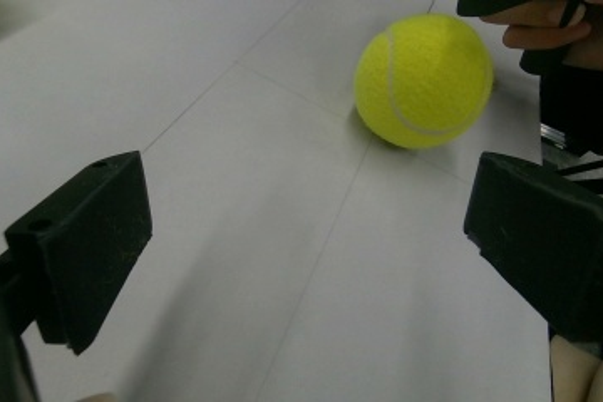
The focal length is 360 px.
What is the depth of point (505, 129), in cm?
25.2
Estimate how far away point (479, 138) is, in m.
0.24
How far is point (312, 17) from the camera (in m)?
0.27
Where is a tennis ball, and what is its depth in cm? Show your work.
Pixel: (424, 77)
Edges: (388, 29), (458, 135)
Size in the image = √((458 − 388)² + (135 − 29)²) = 127 px
Real size ≈ 6.3 cm
Distance = focal length × real size ÷ size in the image = 360 × 6.3 ÷ 127 = 17.9 cm
